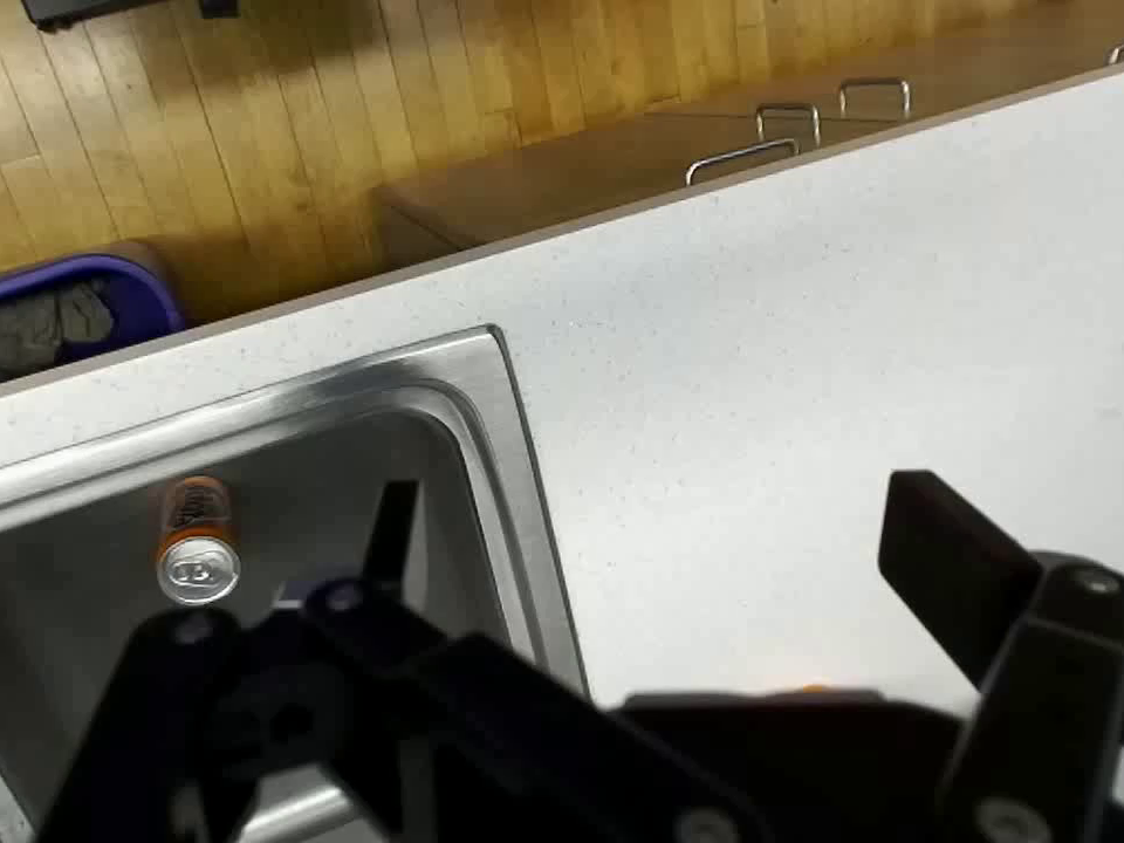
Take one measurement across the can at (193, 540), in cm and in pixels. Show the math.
Actual size: about 4.9 cm
Edge pixels: (160, 540), (234, 540)
Apparent size = 234 - 160 = 74 px
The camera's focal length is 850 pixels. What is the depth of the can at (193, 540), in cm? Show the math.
Depth = focal length * actual size / apparent size = 850 * 4.9 / 74 = 56.3 cm
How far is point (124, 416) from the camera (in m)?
0.517
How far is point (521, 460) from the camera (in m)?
0.602
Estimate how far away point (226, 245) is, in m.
1.331
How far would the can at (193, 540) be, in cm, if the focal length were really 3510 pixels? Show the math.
Depth = focal length * actual size / apparent size = 3510 * 4.9 / 74 = 232.4 cm
